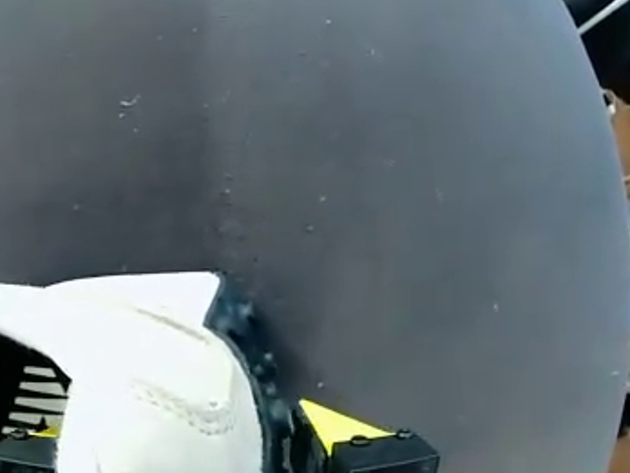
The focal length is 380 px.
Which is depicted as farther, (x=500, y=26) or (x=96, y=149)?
(x=500, y=26)

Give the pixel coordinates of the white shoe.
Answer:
(154, 395)

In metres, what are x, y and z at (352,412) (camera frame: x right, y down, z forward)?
(0.020, 0.076, 0.158)

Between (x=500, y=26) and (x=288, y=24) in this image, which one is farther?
(x=500, y=26)

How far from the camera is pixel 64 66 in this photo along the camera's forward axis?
0.146 m

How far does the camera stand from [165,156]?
0.499ft

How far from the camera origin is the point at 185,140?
0.155 m

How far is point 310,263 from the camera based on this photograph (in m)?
0.161

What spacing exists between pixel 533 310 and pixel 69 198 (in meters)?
0.243

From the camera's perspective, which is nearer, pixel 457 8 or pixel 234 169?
pixel 234 169

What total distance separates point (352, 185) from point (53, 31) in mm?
173

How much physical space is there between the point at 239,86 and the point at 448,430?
0.194 meters

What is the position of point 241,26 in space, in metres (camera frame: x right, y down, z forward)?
(-0.031, -0.106, 0.170)

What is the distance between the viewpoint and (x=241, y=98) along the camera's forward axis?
16.4 centimetres

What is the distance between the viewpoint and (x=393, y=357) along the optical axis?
166 millimetres

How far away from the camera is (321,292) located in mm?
161

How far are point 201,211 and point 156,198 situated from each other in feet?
0.066

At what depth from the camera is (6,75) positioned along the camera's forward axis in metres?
0.137
